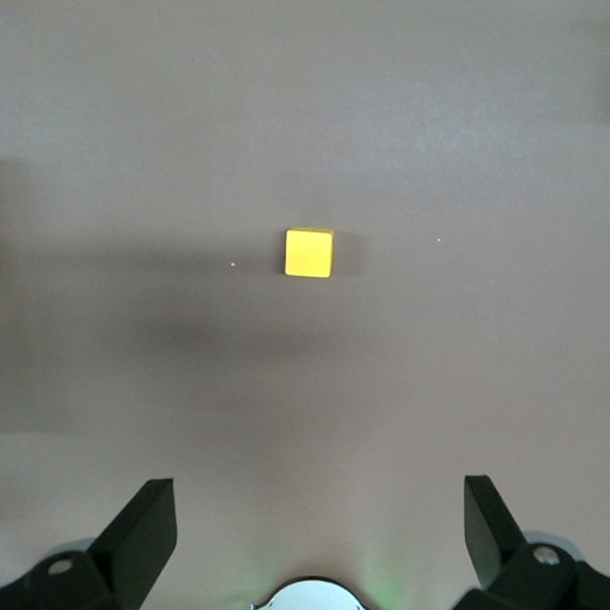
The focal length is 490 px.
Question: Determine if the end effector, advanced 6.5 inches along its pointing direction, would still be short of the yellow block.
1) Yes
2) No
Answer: 1) Yes

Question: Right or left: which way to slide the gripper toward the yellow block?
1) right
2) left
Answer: 2) left

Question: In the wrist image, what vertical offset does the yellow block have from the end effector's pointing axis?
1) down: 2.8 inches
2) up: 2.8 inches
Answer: 2) up: 2.8 inches

